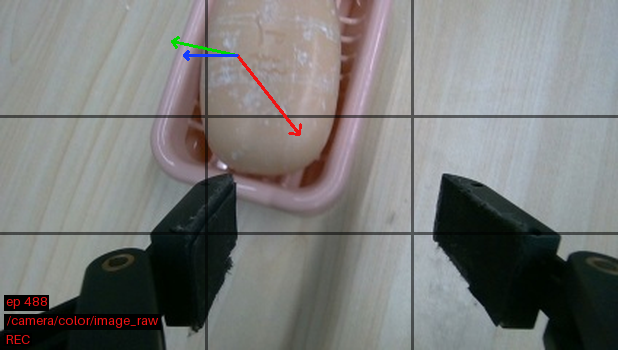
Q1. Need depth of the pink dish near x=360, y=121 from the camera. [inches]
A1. Approximately 5.2 inches

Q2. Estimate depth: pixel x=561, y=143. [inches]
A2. Approximately 6.1 inches

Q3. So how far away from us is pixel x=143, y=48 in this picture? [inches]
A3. Approximately 6.8 inches

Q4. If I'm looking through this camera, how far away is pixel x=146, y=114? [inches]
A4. Approximately 6.6 inches

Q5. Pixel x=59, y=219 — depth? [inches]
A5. Approximately 6.4 inches

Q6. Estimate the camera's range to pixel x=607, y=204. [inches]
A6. Approximately 5.9 inches

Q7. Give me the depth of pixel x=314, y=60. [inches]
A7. Approximately 4.9 inches

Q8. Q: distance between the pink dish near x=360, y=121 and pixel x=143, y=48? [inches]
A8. Approximately 5.1 inches

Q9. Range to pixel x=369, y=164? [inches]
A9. Approximately 6.2 inches

